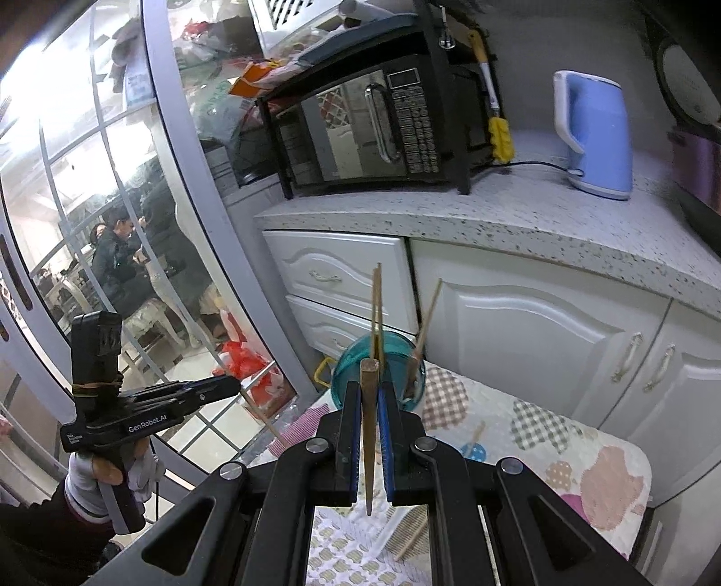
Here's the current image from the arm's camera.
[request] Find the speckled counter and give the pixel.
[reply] <517, 211>
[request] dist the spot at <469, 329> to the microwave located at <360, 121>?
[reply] 45.2 cm
